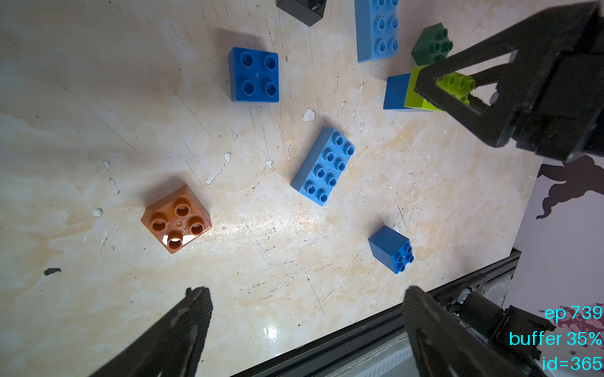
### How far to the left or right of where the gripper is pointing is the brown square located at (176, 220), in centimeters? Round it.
9 to the left

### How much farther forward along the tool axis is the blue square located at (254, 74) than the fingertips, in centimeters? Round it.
10

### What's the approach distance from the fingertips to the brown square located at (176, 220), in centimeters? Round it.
5

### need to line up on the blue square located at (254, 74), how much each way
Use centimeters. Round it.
3 to the left, 8 up

